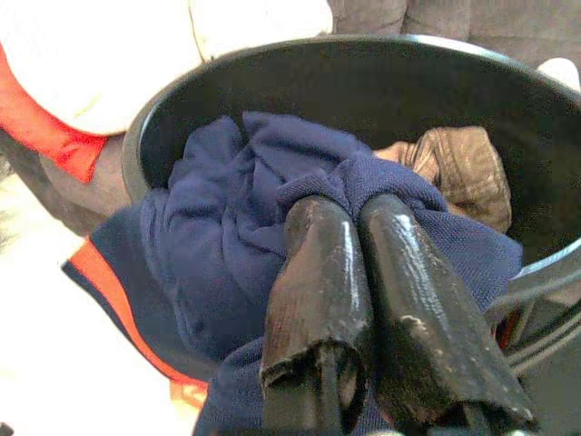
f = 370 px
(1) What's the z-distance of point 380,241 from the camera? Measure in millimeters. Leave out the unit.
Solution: 68
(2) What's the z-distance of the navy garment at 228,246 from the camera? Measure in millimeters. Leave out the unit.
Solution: 140
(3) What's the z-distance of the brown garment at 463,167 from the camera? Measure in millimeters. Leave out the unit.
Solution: 305
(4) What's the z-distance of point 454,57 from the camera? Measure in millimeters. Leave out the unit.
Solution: 328
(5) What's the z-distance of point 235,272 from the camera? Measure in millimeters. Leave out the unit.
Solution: 132
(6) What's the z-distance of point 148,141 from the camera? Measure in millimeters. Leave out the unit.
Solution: 242
